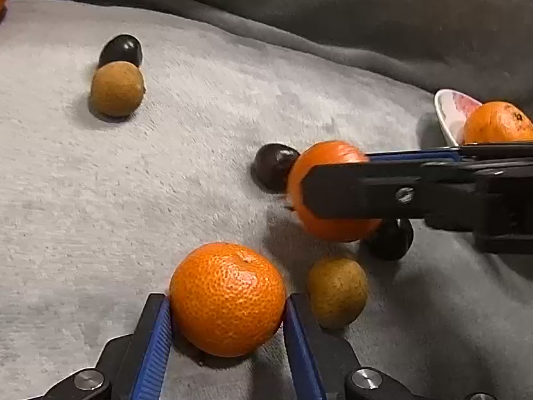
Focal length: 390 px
**If the tangerine at pixel (326, 151) and the large orange at pixel (227, 293) got mixed up and traded places, where would the tangerine at pixel (326, 151) sit relative to the large orange at pixel (227, 293) afterward, right or left?**
Left

**If a flashlight at the tangerine at pixel (326, 151) were aimed straight at the large orange at pixel (227, 293), which way across the photo would its beam point, right or left?**
Left

**With a gradient filter shading the lower part of the frame, which of the tangerine at pixel (326, 151) or the large orange at pixel (227, 293) receives heavier shading?**
The large orange

